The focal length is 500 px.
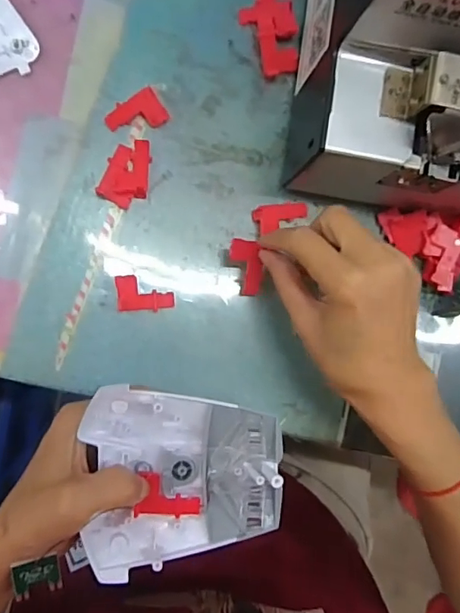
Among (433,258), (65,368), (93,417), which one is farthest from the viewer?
(433,258)

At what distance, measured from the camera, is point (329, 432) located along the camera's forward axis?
0.35 metres

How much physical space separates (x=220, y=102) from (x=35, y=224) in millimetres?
147

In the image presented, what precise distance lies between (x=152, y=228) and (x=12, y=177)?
94 mm

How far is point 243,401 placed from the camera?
0.34 m

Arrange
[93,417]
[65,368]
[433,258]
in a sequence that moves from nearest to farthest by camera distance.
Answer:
[93,417] → [65,368] → [433,258]

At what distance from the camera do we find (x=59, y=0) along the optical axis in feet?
1.07

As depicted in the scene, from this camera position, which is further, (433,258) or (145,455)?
(433,258)

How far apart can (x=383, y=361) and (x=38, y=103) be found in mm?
264

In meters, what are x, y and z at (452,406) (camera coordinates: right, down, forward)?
(0.160, 0.072, 0.369)

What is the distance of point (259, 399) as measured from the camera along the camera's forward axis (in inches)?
13.51

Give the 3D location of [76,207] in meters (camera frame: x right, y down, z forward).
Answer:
(-0.100, -0.064, 0.325)

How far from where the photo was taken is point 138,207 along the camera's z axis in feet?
1.09

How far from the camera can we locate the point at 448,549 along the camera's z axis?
322mm

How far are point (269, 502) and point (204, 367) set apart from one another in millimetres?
97

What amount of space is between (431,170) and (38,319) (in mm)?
252

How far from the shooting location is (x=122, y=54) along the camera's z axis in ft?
1.09

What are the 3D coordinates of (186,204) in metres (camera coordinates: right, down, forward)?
(-0.030, -0.067, 0.338)

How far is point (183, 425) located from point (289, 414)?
3.72 inches

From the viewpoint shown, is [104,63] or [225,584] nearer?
[104,63]

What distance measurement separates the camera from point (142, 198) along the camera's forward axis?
12.84 inches

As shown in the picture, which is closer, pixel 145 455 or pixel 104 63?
pixel 145 455

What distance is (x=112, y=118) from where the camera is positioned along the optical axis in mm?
327
